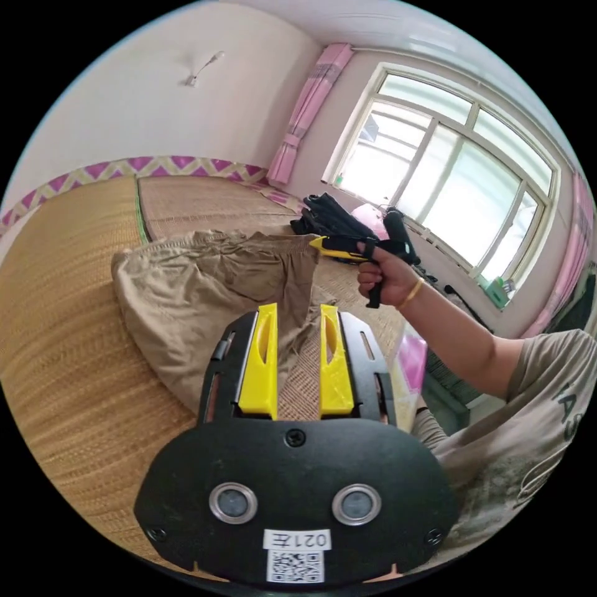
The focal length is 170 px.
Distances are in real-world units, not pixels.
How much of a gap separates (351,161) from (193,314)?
2858mm

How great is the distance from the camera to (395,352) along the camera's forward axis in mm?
601

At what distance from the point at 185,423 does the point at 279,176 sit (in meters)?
3.085

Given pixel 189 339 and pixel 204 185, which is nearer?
pixel 189 339

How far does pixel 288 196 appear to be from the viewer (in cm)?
224.9

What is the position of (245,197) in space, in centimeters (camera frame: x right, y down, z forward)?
(-53.3, -103.4, 145.9)

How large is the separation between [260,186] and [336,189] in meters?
1.157

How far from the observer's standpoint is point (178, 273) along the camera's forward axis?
18.09 inches

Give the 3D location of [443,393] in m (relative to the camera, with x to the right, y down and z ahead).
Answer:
(2.112, 1.307, 1.850)

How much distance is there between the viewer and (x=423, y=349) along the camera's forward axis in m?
0.682

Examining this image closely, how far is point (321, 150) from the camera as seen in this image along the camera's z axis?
1.987 metres

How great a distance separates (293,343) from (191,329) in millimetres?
260

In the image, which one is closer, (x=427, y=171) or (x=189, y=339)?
(x=189, y=339)

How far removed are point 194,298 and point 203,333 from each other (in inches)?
4.62

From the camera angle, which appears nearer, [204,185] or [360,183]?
[204,185]

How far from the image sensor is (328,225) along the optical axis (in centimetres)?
95.5

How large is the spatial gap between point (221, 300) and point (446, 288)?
230.8cm

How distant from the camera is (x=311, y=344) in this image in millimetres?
470

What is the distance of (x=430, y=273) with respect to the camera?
69.77 inches

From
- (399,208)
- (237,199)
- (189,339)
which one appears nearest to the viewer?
(189,339)

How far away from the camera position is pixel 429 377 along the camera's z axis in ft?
6.383

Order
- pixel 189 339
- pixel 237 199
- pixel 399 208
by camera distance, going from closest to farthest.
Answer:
pixel 189 339
pixel 237 199
pixel 399 208

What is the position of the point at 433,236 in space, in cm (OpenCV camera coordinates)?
(165.1, -84.3, 170.7)
